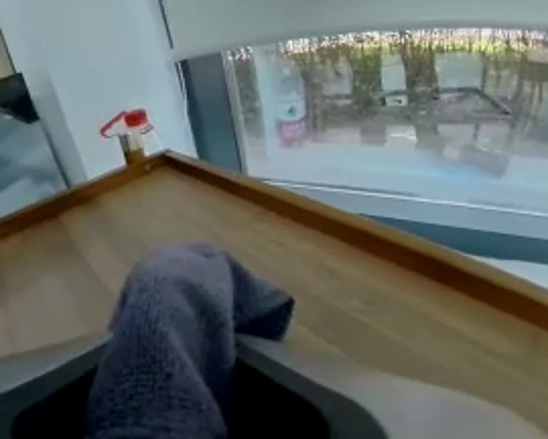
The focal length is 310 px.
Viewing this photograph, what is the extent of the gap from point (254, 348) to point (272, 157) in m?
0.77

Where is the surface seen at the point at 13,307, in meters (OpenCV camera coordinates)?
(-0.158, 0.061, 0.144)

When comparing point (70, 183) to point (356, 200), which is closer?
point (70, 183)

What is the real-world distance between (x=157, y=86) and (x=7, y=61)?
24.1 centimetres

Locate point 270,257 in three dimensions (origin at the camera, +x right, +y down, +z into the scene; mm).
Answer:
(-1, 23, 191)

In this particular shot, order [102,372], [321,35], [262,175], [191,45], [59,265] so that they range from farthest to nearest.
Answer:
1. [262,175]
2. [191,45]
3. [321,35]
4. [59,265]
5. [102,372]

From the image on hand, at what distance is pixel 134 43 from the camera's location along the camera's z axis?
15.39 inches

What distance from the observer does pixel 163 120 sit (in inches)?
19.03

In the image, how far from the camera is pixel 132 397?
6.6 centimetres

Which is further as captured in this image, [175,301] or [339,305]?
[339,305]

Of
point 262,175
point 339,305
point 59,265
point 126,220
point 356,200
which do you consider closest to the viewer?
point 339,305

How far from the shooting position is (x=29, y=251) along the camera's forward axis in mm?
190

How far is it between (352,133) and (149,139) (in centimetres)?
57.2

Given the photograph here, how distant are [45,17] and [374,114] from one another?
721mm

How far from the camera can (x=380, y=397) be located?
0.250 ft

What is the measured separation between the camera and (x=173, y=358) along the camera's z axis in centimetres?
7.7

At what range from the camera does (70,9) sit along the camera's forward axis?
11.01 inches

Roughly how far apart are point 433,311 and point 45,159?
1.300 feet

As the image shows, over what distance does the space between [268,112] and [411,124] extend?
1.171ft

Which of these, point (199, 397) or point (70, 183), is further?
point (70, 183)

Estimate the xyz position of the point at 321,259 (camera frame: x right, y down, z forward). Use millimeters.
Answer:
(29, 24, 188)

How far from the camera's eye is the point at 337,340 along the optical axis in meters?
0.14

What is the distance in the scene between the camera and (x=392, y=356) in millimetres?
135
